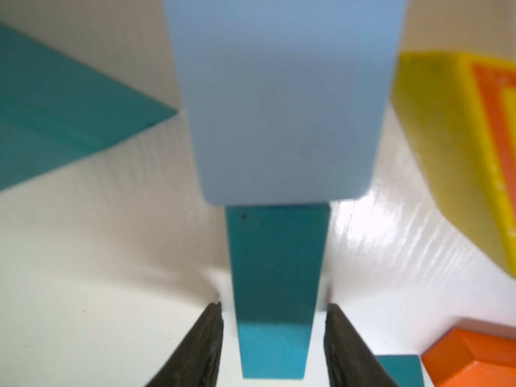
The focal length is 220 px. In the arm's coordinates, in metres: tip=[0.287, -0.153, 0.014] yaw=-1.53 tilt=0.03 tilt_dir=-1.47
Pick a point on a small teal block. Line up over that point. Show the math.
Small teal block: at (401, 366)
Spot straight below the gripper: (273, 315)
Offset right in the picture ≈ 0.063 m
Offset up in the picture ≈ -0.032 m
Picture right, in the arm's axes = (cos(yaw), sin(yaw)) = (cos(-1.53), sin(-1.53)) = (0.041, -0.999)
Picture up, in the arm's axes = (-sin(yaw), cos(yaw)) = (0.999, 0.041)
Move = offset right * picture right + offset up * picture up = 0.063 * (0.041, -0.999) + (-0.032) * (0.999, 0.041) = (-0.029, -0.064) m
Target = tip + move = (0.287, -0.153) + (-0.029, -0.064) = (0.258, -0.217) m
Length of the move = sqrt((-0.029)^2 + (-0.064)^2) = 0.070 m
Lined up before the move (within 0.02 m)? 0.070 >= 0.02, so no
